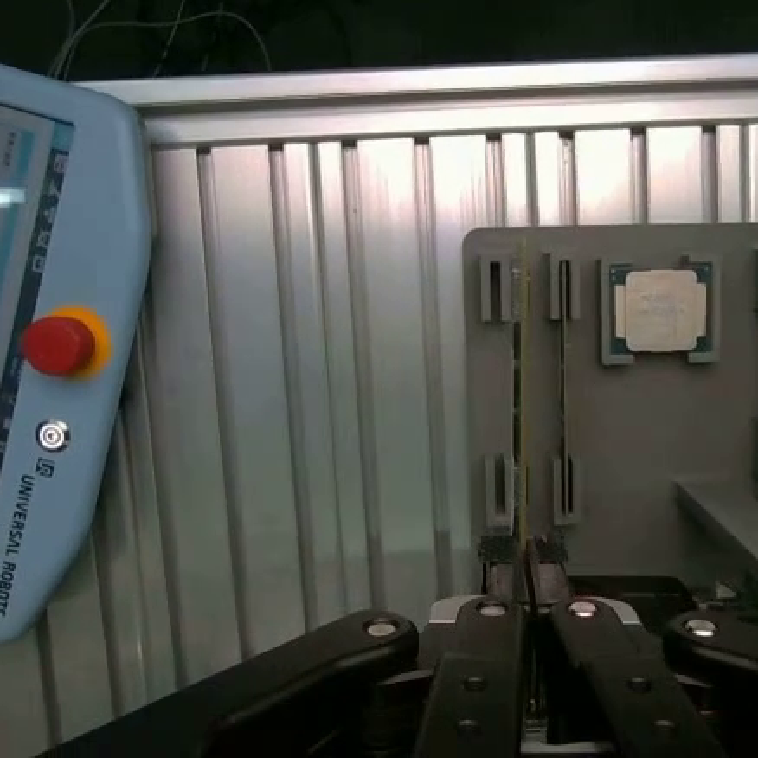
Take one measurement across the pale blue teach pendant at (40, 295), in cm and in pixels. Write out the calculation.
True size ≈ 27.5 cm
Endpoints: (40, 77), (40, 610)
Size in pixels = 610 − 77 = 533 px
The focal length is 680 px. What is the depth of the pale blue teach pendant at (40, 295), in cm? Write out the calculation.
Depth = focal length × true size / size in pixels = 680 × 27.5 / 533 = 35.1 cm
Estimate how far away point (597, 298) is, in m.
0.374
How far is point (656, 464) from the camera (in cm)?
38.5
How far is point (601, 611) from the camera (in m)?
0.109
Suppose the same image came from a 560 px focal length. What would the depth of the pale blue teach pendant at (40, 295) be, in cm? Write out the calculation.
Depth = focal length × true size / size in pixels = 560 × 27.5 / 533 = 28.9 cm
